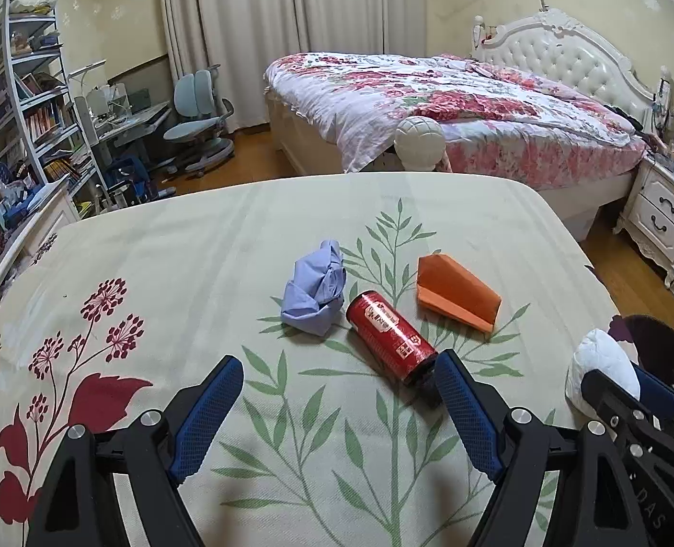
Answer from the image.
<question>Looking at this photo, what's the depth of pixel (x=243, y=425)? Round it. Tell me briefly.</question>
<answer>Pixel (x=243, y=425) sits 13 centimetres from the camera.</answer>
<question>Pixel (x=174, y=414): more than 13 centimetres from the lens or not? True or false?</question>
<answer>false</answer>
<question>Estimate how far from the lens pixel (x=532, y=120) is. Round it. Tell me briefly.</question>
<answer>The range from the camera to pixel (x=532, y=120) is 59 centimetres.</answer>
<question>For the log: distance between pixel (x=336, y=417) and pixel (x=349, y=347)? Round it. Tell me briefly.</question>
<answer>Between pixel (x=336, y=417) and pixel (x=349, y=347), the distance is 4 centimetres.</answer>
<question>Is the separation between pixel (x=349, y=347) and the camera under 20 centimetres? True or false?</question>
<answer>true</answer>
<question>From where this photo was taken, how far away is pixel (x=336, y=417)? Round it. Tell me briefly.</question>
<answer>Seen from the camera, pixel (x=336, y=417) lies at a depth of 13 centimetres.</answer>
